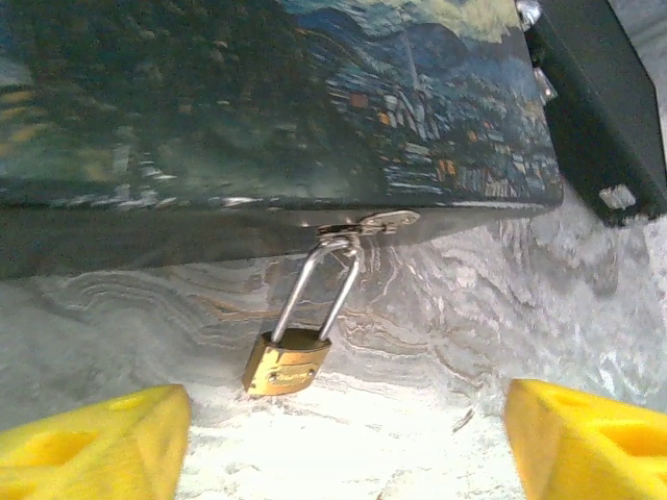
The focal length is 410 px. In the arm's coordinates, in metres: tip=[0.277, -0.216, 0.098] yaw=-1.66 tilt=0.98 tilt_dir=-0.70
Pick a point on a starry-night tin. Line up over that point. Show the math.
Starry-night tin: at (262, 94)
Spot straight below the gripper: (201, 393)
Offset right in the picture: about -0.027 m, ignoring height (the point only appears right of the landing spot because of the viewpoint)
Offset up in the picture: about 0.069 m
Picture right, in the arm's axes = (cos(yaw), sin(yaw)) = (cos(-1.66), sin(-1.66)) = (-0.089, -0.996)
Picture up, in the arm's axes = (-sin(yaw), cos(yaw)) = (0.996, -0.089)
Move = offset right * picture right + offset up * picture up = -0.027 * (-0.089, -0.996) + 0.069 * (0.996, -0.089) = (0.071, 0.021) m
New position = tip + move = (0.277, -0.216) + (0.071, 0.021) = (0.348, -0.195) m
Distance to move = sqrt(0.071^2 + 0.021^2) = 0.074 m
Lined up to begin with (within 0.02 m)? 0.074 >= 0.02, so no
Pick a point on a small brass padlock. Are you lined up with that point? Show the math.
Small brass padlock: at (283, 363)
Spot straight below the gripper: (201, 393)
Offset right in the picture: about 0.022 m
Offset up in the picture: about 0.012 m
Picture right, in the arm's axes = (cos(yaw), sin(yaw)) = (cos(-1.66), sin(-1.66)) = (-0.089, -0.996)
Picture up, in the arm's axes = (-sin(yaw), cos(yaw)) = (0.996, -0.089)
Move = offset right * picture right + offset up * picture up = 0.022 * (-0.089, -0.996) + 0.012 * (0.996, -0.089) = (0.010, -0.023) m
New position = tip + move = (0.277, -0.216) + (0.010, -0.023) = (0.287, -0.239) m
Distance to move = sqrt(0.010^2 + (-0.023)^2) = 0.025 m
Lined up (within 0.02 m)? 0.025 >= 0.02, so no
